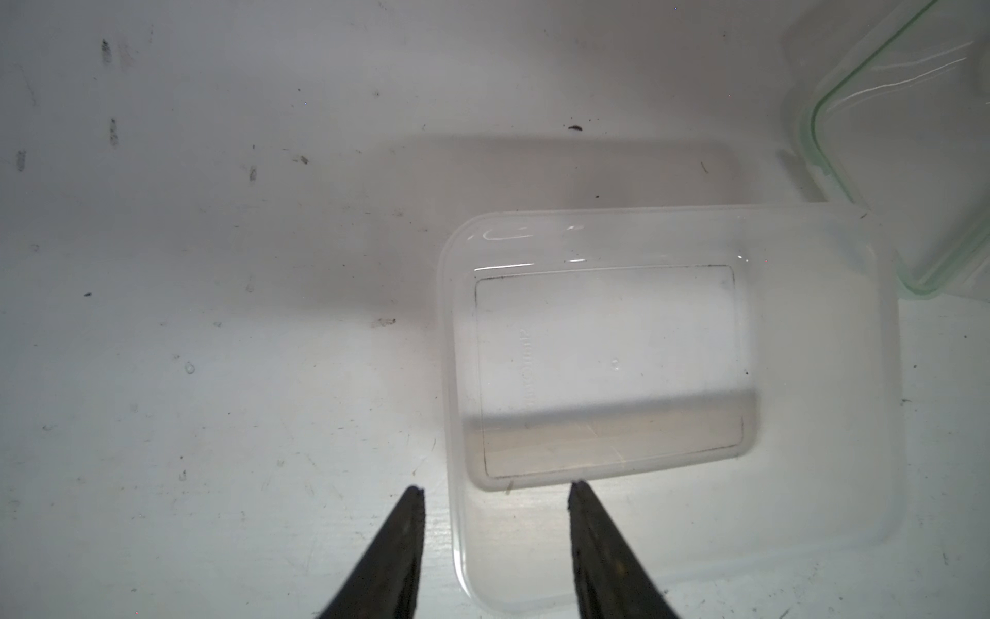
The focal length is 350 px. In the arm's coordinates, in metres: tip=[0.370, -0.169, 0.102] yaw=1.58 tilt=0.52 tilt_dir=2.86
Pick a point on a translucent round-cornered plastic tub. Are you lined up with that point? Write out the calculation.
Translucent round-cornered plastic tub: pixel (672, 349)
Going straight down, the gripper lands at: (463, 409)
Gap right in the picture ≈ 0.121 m
Gap up in the picture ≈ 0.028 m
Picture right, in the arm's axes = (cos(yaw), sin(yaw)) = (cos(1.58), sin(1.58)) = (-0.009, 1.000)
Picture up, in the arm's axes = (-sin(yaw), cos(yaw)) = (-1.000, -0.009)
Move = gap right * picture right + gap up * picture up = 0.121 * (-0.009, 1.000) + 0.028 * (-1.000, -0.009) = (-0.029, 0.121) m
Goal = tip + move = (0.370, -0.169) + (-0.029, 0.121) = (0.341, -0.048) m
Distance to move = sqrt((-0.029)^2 + 0.121^2) = 0.124 m
Lined up (within 0.02 m)? 0.124 >= 0.02, so no
